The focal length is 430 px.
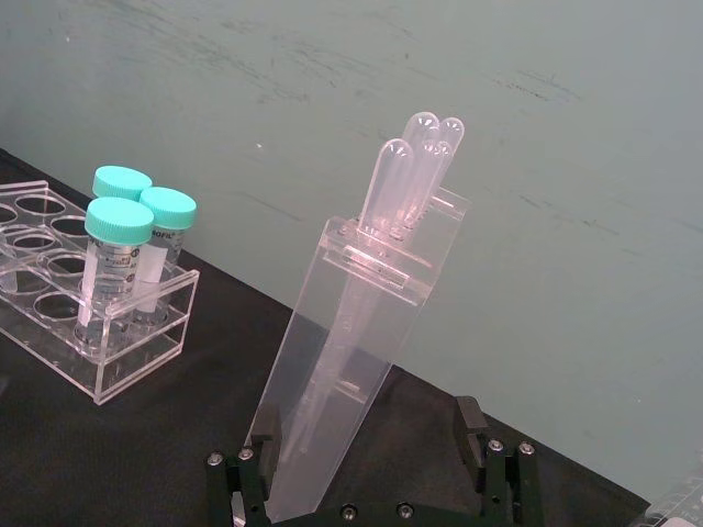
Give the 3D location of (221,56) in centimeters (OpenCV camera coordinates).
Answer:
(-19.6, -31.8, 65.6)

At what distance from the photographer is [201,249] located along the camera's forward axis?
792mm

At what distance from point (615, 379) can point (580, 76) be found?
16.40 inches

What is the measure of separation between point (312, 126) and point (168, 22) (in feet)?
0.928

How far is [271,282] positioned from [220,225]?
13.5 centimetres

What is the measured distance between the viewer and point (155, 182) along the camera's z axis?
30.41 inches

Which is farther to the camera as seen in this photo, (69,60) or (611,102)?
(69,60)

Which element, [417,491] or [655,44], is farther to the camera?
[655,44]

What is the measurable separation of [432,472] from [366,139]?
455 millimetres

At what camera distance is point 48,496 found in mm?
216

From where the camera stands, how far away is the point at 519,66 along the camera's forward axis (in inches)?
20.76

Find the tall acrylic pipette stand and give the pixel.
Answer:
[352,320]

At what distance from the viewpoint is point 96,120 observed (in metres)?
0.766

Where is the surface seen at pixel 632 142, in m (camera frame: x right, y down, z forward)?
(0.340, -0.148, 0.516)

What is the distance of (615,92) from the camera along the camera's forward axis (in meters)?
0.506

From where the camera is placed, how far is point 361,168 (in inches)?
25.23

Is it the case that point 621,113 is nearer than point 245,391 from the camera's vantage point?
No

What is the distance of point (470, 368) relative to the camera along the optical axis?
0.694 meters
